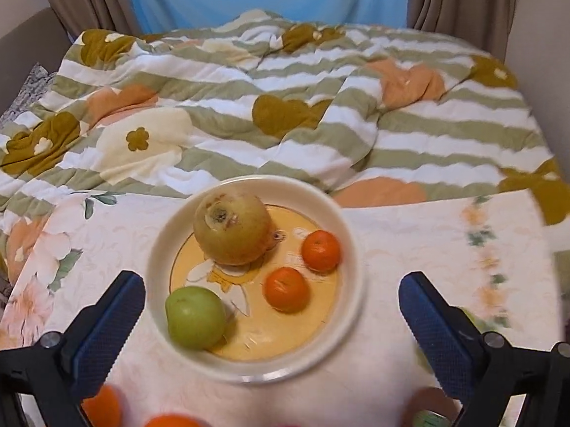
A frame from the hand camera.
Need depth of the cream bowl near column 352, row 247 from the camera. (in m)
0.252m.
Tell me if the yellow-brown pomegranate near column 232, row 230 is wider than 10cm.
No.
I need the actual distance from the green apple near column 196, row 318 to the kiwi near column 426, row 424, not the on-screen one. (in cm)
19.2cm.
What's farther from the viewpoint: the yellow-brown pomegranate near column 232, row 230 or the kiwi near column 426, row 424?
The yellow-brown pomegranate.
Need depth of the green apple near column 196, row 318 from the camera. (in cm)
21.2cm.
